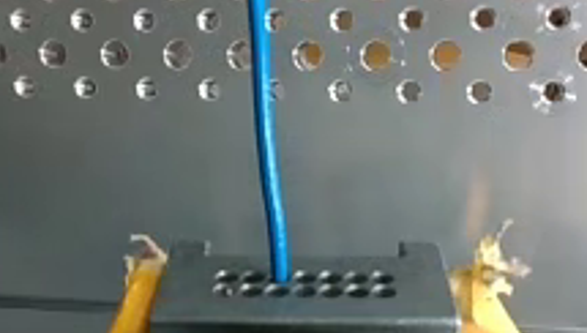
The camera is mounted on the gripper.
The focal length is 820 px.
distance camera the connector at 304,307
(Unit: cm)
About 11.0 cm from the camera.
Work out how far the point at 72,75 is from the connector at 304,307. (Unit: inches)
About 6.9 in, straight-line.
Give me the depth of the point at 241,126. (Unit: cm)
About 25.4 cm.
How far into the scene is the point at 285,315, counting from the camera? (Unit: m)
Looks like 0.108 m.
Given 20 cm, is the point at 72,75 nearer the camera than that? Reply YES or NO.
NO
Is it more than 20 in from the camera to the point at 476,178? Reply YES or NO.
NO
